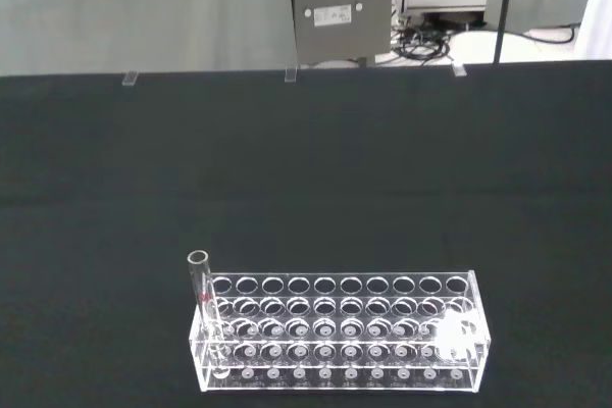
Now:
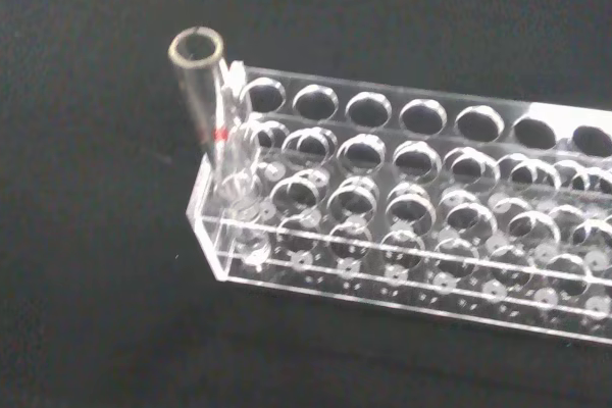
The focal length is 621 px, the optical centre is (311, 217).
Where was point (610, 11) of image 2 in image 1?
[401, 229]
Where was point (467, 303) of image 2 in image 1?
[339, 381]
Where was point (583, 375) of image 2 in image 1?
out of view
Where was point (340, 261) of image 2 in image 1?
[268, 363]
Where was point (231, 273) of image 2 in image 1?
[209, 384]
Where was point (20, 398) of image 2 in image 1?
out of view
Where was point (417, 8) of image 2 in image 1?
[299, 239]
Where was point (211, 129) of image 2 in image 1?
[201, 294]
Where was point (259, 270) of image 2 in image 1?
[225, 380]
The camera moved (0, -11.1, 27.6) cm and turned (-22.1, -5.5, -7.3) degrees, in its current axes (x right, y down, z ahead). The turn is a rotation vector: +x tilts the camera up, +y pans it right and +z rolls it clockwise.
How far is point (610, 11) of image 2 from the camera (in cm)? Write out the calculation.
In image 1: (401, 229)
Lens distortion: small
Without the rotation = (401, 229) rotated by (22.1, 5.5, 7.3) degrees = (486, -6)
Parallax in x = 486 - 610 = -124 px
Pixels from centre = 486 - 311 = 175 px
Depth = (focal length · move right - pixels from centre · move ahead) / parallax = (621 · 0 - 175 · 27.6) / (-124) = (0 - 4830) / (-124) = -4830 / (-124) = 39.0 cm
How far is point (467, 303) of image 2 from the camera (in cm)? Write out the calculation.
In image 1: (339, 381)
Lens distortion: small
Without the rotation = (339, 381) rotated by (22.1, 5.5, 7.3) degrees = (393, 144)
Parallax in y = 144 - 303 = -159 px
Pixels from centre = 144 - 217 = -73 px
Depth = (focal length · move down - pixels from centre · move ahead) / parallax = (621 · (-11.1) - (-73) · 27.6) / (-159) = (-6893.1 - (-2014.8)) / (-159) = -4878.3 / (-159) = 30.7 cm
